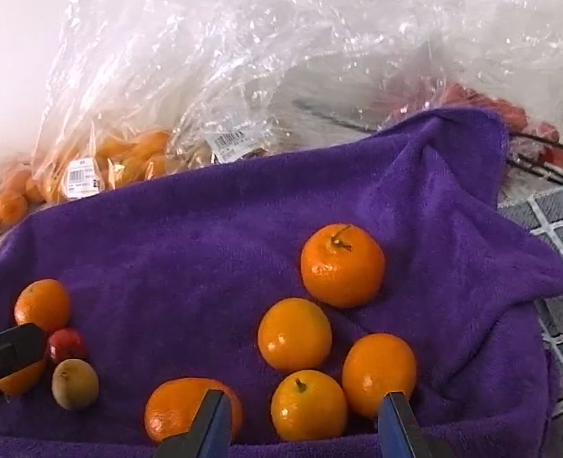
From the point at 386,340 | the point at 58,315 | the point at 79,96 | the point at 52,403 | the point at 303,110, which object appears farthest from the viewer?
the point at 79,96

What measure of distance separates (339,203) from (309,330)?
0.405ft

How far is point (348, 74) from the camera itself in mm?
279

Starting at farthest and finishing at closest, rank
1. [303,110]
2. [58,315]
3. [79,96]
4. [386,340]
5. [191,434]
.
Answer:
[79,96]
[303,110]
[58,315]
[386,340]
[191,434]

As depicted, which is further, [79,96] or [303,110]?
[79,96]

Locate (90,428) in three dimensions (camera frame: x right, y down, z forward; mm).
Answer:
(-102, 99, 182)

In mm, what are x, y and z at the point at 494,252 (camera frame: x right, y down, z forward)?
(101, 8, 179)

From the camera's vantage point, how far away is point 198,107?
0.322m

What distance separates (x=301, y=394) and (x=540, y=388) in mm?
91

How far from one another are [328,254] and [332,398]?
0.239ft

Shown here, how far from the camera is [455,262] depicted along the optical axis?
0.195 metres

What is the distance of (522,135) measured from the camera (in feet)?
0.915

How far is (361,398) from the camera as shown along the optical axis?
149 mm

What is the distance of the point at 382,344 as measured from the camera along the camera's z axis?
0.516 feet

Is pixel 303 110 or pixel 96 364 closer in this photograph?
pixel 96 364

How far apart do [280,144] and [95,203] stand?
15.0 centimetres

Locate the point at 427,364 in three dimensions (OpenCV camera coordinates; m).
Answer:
(0.065, 0.059, 0.170)

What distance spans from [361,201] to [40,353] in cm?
21.0

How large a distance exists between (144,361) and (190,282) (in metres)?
0.059

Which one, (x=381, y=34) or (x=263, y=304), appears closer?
(x=263, y=304)

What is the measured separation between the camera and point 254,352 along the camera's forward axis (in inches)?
7.91

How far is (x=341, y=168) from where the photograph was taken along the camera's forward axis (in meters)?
0.279

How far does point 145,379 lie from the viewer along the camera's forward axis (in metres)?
0.201
